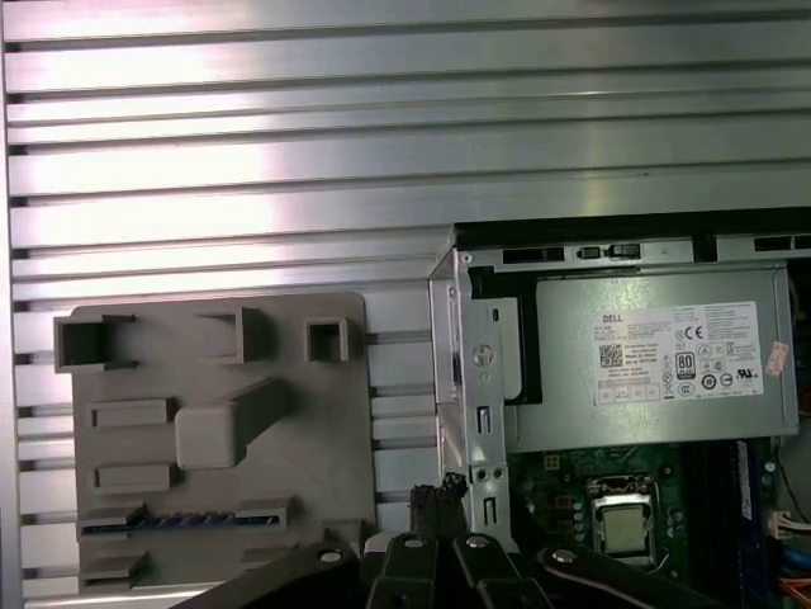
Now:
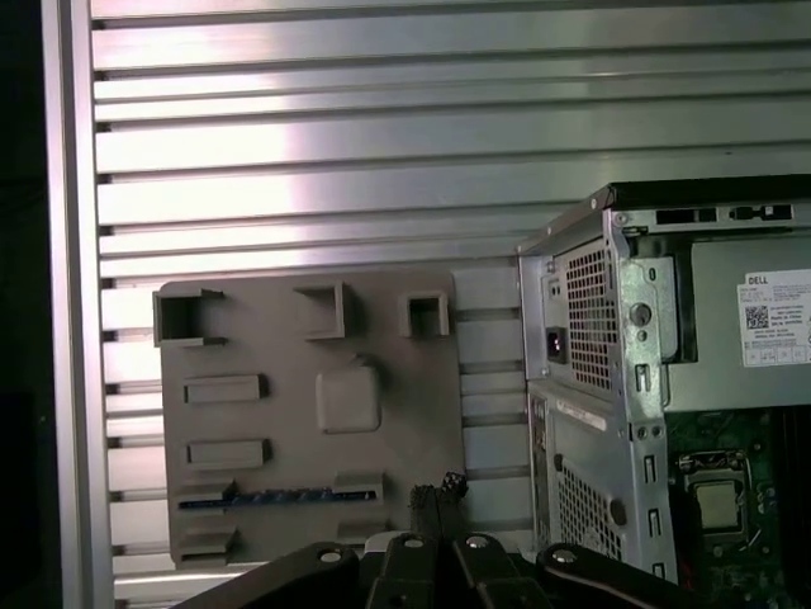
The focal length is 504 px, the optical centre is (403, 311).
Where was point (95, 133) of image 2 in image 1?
[9, 156]
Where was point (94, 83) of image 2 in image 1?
[7, 105]
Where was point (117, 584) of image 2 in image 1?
[28, 606]
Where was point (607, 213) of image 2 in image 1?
[455, 252]
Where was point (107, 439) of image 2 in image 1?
[19, 462]
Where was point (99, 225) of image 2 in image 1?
[13, 248]
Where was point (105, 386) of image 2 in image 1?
[18, 409]
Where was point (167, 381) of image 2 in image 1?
[77, 405]
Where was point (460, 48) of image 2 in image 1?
[374, 71]
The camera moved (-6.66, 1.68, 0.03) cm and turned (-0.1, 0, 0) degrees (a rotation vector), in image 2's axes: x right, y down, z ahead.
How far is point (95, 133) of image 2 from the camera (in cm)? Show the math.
In image 1: (9, 156)
Lens distortion: small
Corrected for the turn = (9, 156) rotated by (0.1, 0, 0) degrees = (9, 155)
Shift in x = 9 - 95 = -86 px
Pixels from centre = 9 - 403 = -394 px
Depth = (focal length × move right - pixels from centre × move ahead) / shift = (504 × (-6.66) - (-394) × 0.03) / (-86) = (-3356.64 - (-11.82)) / (-86) = -3344.82 / (-86) = 38.9 cm
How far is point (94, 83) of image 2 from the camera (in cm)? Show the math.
In image 1: (7, 105)
Lens distortion: small
Corrected for the turn = (7, 105) rotated by (0.1, 0, 0) degrees = (7, 104)
Shift in x = 7 - 94 = -87 px
Pixels from centre = 7 - 403 = -396 px
Depth = (focal length × move right - pixels from centre × move ahead) / shift = (504 × (-6.66) - (-396) × 0.03) / (-87) = (-3356.64 - (-11.88)) / (-87) = -3344.76 / (-87) = 38.4 cm
